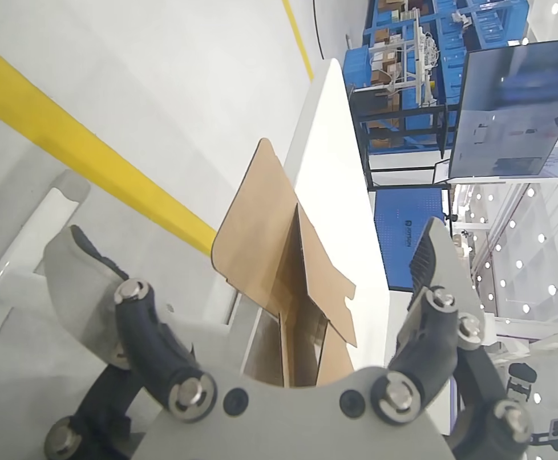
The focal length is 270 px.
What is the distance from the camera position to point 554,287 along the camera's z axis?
14.779 feet

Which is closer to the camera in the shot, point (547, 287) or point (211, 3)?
point (211, 3)

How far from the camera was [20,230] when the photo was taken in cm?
53.8

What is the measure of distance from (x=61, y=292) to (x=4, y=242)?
62.7 centimetres

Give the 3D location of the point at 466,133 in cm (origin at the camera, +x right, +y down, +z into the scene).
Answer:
(162.6, -83.6, 218.3)

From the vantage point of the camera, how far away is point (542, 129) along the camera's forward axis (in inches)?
76.03

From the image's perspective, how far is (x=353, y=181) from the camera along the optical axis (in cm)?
35.4

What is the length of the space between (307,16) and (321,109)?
2.075 metres

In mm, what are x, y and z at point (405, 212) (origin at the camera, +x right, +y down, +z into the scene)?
(1835, -243, 3829)

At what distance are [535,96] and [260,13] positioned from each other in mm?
2002

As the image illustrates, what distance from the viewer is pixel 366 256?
469 mm

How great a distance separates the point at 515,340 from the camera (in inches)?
195.25

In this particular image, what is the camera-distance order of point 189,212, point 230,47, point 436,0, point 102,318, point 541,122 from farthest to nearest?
point 436,0, point 541,122, point 230,47, point 189,212, point 102,318

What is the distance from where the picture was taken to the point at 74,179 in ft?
2.013

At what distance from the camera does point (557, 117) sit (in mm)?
1795

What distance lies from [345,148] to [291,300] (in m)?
0.205

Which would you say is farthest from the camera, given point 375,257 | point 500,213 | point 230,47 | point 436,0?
point 500,213

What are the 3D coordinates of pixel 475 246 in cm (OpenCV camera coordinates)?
(447.8, 39.3, 590.5)

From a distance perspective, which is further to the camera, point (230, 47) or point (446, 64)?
point (446, 64)

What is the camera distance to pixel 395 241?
12.176ft

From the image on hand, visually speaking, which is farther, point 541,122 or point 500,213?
point 500,213

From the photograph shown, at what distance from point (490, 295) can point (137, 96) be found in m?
7.456

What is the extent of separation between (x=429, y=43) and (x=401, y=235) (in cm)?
232.4
